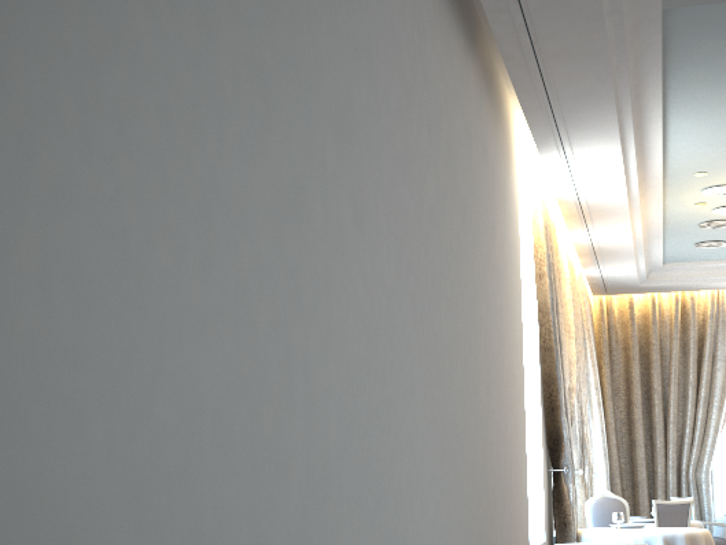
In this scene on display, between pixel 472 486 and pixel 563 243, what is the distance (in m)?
7.07

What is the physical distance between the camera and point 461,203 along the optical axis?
7.41 m

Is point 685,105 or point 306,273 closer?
point 306,273

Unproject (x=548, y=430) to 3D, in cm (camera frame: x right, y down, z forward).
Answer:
(183, 156, 1193)

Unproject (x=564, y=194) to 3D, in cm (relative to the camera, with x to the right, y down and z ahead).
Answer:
(193, -75, 1172)

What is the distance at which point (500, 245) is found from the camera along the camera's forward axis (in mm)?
9159

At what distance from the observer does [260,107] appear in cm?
364

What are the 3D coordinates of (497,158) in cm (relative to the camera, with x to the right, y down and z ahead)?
(102, -86, 926)

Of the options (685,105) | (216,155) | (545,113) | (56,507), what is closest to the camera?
(56,507)

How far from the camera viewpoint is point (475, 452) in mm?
7426

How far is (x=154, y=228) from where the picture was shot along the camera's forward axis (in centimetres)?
282

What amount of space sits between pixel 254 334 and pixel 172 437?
0.68 m

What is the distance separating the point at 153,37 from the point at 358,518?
2.25 metres

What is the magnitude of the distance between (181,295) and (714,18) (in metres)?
6.06

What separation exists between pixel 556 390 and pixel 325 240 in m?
7.88

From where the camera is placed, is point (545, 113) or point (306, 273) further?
point (545, 113)

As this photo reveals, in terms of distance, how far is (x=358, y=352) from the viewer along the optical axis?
4.67m

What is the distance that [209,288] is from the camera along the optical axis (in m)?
3.14

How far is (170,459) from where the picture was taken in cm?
282

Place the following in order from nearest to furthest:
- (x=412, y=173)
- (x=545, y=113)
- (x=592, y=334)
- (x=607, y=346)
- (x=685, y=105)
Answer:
(x=412, y=173) → (x=545, y=113) → (x=685, y=105) → (x=592, y=334) → (x=607, y=346)

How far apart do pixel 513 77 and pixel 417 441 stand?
11.5 feet

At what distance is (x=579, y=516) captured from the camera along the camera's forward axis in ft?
46.1

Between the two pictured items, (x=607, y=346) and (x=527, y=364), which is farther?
(x=607, y=346)
